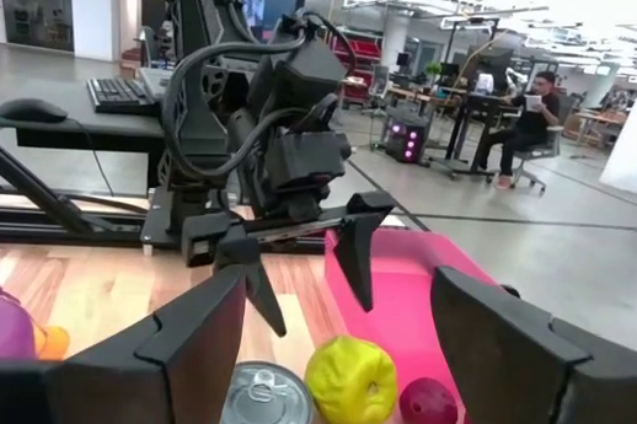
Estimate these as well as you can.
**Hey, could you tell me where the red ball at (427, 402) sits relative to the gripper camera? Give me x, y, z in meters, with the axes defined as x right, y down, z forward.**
(0.104, 0.155, 0.325)

